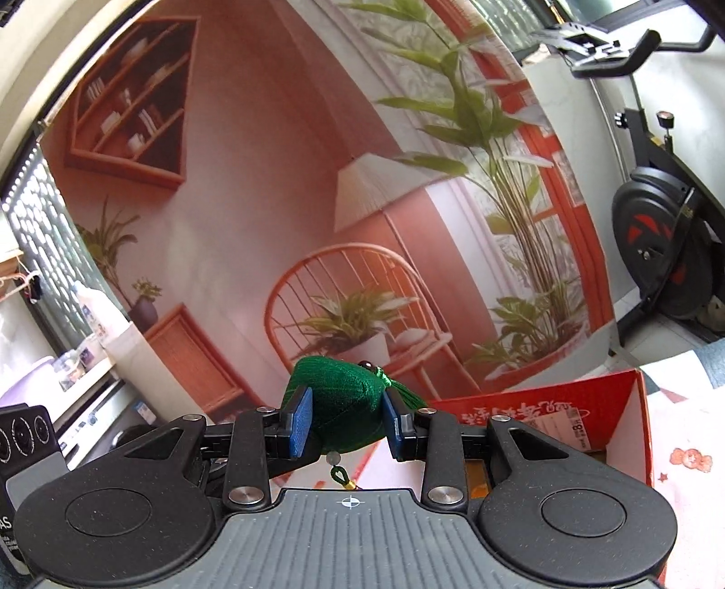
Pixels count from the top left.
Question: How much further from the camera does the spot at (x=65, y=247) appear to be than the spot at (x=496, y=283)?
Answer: 58.4 centimetres

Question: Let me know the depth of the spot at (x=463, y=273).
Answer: 79.6 centimetres

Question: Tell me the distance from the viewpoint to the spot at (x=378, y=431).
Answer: 13.7 centimetres

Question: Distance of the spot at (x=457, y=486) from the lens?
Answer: 6.0 centimetres

